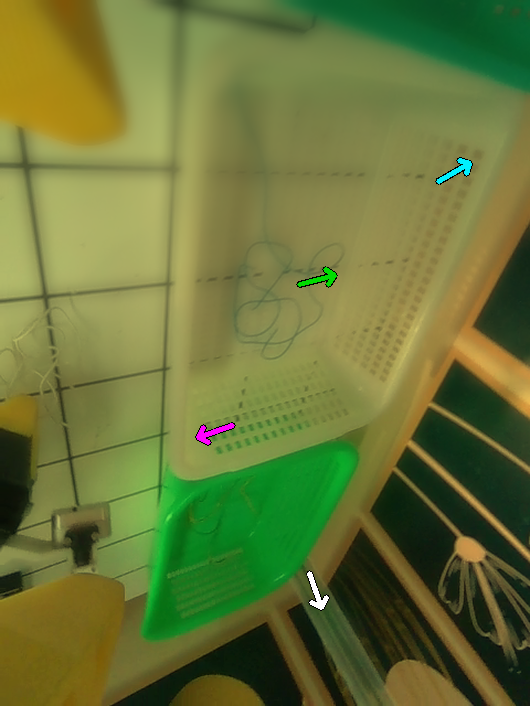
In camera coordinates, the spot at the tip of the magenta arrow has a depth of 16.6 inches.
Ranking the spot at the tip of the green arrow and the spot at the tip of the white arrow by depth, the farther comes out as the spot at the tip of the white arrow.
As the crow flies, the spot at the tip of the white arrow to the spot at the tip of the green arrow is 25.7 inches.
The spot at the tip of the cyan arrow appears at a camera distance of 13.9 inches.
